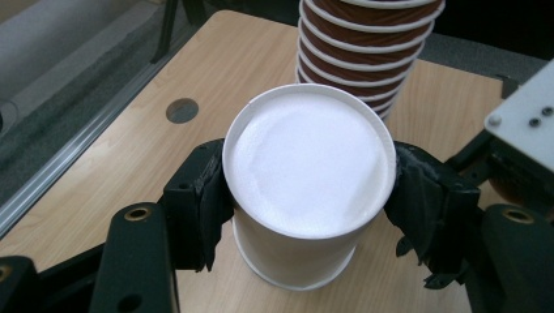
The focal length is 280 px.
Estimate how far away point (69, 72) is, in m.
1.423
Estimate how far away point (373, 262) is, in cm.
30.5
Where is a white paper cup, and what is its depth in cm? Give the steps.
Position in the image: (310, 158)
Edges: (227, 137), (368, 224)
Span in the image = sqrt((368 - 227)^2 + (224 - 137)^2) = 166 px
Physical span: about 5.1 cm
Depth = focal length * physical span / span in the image = 280 * 5.1 / 166 = 8.6 cm
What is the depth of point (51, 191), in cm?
36.3
